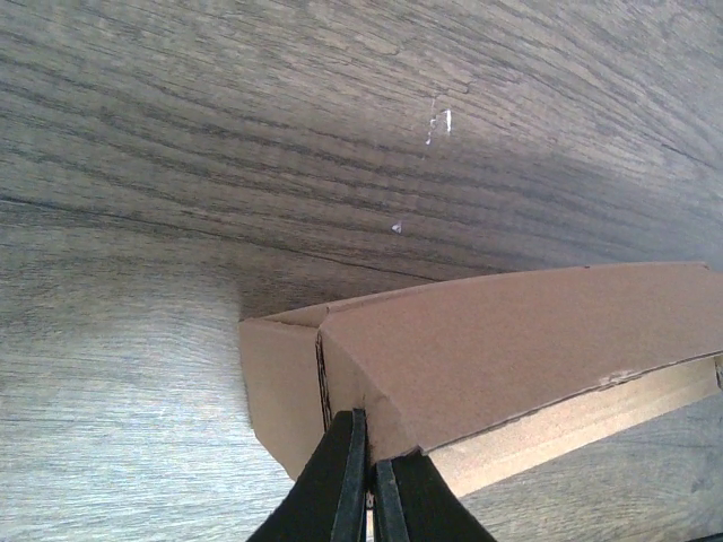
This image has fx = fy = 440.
Estimate the distance between the camera and the surface at column 651, row 424.
about 32.6 centimeters
Less than 40 centimeters between the lens and the surface at column 168, row 174? Answer yes or no.
yes
Check whether the distance from the camera to the surface at column 86, row 452 exceeds 40 centimeters. Answer yes or no.
no
The surface at column 360, row 24 is further than the surface at column 104, row 498 by how much?
about 3.7 centimeters
what depth is the surface at column 251, row 443 at
about 19.1 centimeters
how far is it the surface at column 251, row 443 to the surface at column 168, row 174
about 11.7 centimeters
The surface at column 249, row 164 — depth?
about 18.4 centimeters
